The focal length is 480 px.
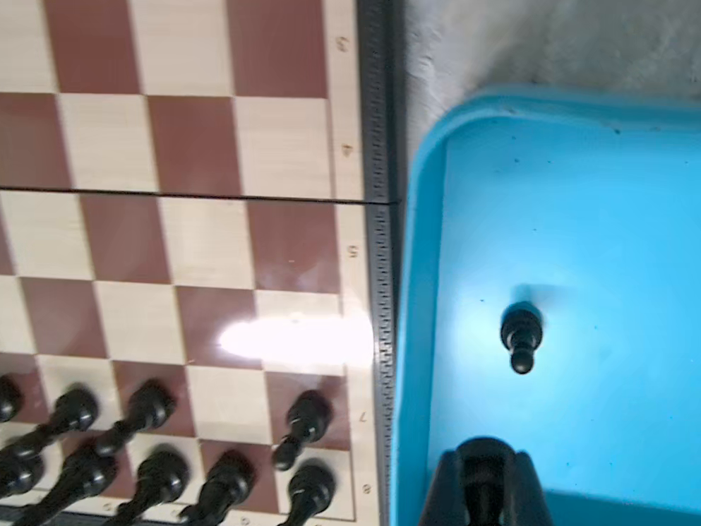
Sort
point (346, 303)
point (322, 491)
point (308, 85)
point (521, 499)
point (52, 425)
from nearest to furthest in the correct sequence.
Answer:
point (521, 499) < point (308, 85) < point (346, 303) < point (322, 491) < point (52, 425)

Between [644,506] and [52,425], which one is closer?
[644,506]

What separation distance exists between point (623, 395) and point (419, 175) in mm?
125

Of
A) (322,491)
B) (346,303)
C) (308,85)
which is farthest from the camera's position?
(322,491)

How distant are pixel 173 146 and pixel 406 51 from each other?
8.5 cm

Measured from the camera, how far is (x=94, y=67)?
0.180 meters

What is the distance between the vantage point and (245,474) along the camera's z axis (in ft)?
0.707

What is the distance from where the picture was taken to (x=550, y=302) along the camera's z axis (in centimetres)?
16.5

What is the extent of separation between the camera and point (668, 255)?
0.144m

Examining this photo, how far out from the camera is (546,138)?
14.5 centimetres

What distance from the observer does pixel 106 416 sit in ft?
0.762

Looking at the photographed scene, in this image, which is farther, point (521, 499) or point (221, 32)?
point (221, 32)

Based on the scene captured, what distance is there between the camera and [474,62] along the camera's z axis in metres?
0.149

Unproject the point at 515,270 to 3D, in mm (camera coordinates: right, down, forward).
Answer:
(60, 3, 165)

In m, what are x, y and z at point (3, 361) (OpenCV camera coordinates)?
(-0.130, 0.033, 0.238)

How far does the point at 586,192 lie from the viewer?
0.147 m

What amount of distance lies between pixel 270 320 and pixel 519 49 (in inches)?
4.97

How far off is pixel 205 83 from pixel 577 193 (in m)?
0.128

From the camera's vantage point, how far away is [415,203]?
0.360ft

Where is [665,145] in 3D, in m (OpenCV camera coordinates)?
(0.102, -0.035, 0.133)

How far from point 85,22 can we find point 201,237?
0.240ft

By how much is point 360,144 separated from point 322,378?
84 mm

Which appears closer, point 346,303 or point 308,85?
point 308,85
